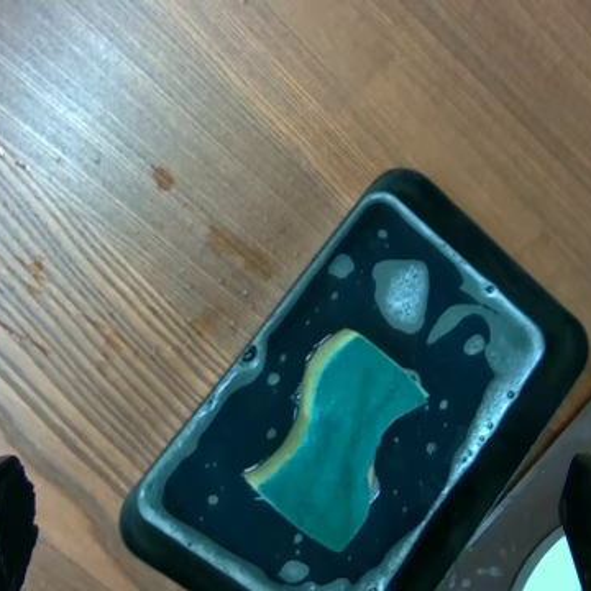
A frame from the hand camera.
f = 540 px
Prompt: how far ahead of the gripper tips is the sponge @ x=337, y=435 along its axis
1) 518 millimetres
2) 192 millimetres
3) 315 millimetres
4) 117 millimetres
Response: 2

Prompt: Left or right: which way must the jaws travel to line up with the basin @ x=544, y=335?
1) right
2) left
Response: 1

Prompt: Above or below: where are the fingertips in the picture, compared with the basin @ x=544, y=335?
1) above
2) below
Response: 2

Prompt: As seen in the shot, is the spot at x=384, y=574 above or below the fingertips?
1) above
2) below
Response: 2

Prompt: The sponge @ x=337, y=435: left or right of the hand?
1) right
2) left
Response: 1

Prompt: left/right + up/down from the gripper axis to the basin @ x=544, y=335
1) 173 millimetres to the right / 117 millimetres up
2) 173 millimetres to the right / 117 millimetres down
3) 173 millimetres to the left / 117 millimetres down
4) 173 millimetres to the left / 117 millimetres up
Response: 2

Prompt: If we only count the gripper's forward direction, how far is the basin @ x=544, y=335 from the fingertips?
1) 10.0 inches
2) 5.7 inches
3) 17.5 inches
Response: 1

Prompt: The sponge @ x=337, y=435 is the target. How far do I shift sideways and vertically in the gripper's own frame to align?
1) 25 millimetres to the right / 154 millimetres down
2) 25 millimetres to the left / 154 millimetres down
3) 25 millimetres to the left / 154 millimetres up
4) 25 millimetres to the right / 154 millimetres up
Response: 1

